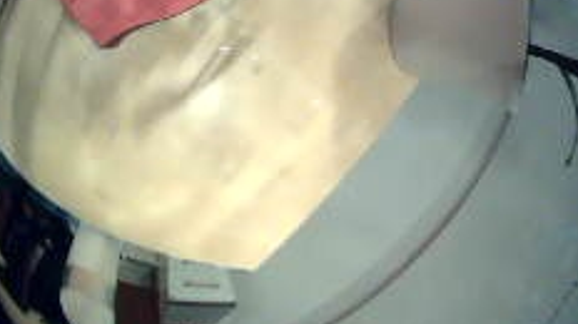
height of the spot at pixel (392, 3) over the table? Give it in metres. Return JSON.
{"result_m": 0.000}
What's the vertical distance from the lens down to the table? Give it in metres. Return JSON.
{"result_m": 0.228}
